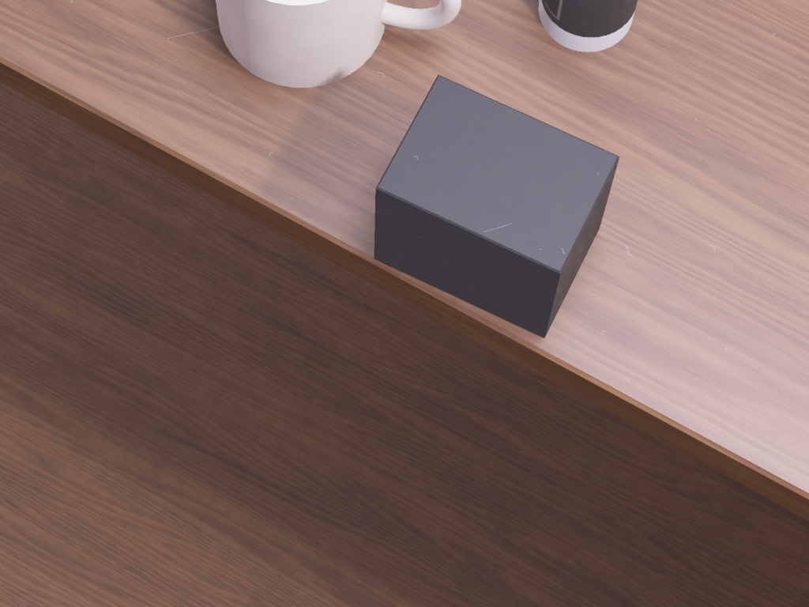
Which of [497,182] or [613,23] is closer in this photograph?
[497,182]

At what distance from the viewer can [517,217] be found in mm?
897

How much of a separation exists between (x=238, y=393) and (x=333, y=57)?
730 millimetres

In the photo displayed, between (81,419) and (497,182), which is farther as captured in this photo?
(81,419)

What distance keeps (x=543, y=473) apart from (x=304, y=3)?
79.6cm

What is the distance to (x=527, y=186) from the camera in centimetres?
90.3

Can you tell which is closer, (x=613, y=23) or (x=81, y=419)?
(x=613, y=23)

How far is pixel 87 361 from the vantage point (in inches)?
66.57

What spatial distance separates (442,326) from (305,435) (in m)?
0.144

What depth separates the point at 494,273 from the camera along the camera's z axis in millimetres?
924

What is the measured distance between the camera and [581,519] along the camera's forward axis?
1.653m

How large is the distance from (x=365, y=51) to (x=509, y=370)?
72.2 centimetres

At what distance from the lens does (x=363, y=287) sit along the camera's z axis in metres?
1.719

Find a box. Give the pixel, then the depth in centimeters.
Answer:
(491, 205), 89.9 centimeters

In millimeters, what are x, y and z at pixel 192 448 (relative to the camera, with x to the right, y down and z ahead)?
(-169, 115, 1667)

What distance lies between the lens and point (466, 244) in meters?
0.909

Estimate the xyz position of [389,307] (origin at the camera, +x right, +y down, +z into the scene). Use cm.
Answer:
(-1.2, 0.3, 171.3)

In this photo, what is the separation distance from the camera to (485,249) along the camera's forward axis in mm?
904
